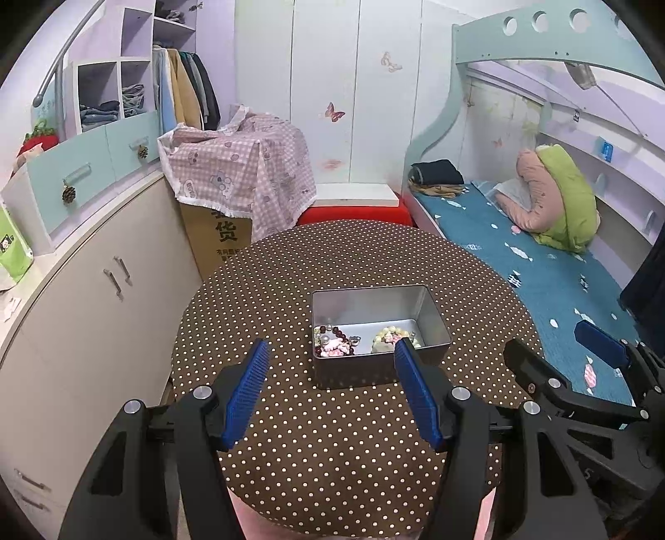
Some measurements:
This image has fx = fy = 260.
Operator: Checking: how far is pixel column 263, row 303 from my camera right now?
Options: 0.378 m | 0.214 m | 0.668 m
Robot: 0.378 m
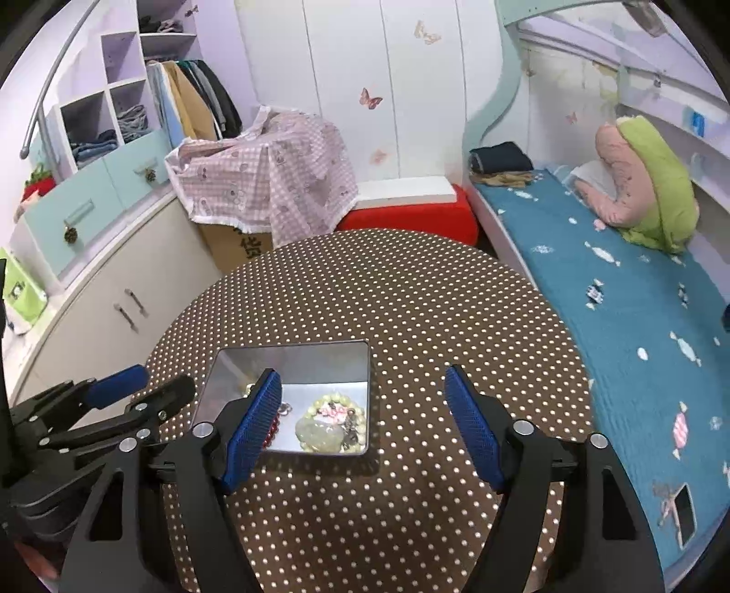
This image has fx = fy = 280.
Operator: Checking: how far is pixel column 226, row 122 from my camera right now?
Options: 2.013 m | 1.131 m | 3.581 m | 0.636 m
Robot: 1.131 m
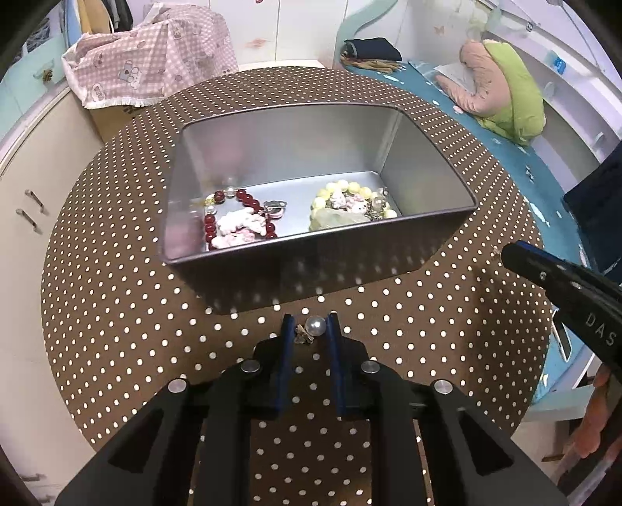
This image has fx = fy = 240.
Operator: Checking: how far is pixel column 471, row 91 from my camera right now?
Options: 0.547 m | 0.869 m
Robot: 0.869 m
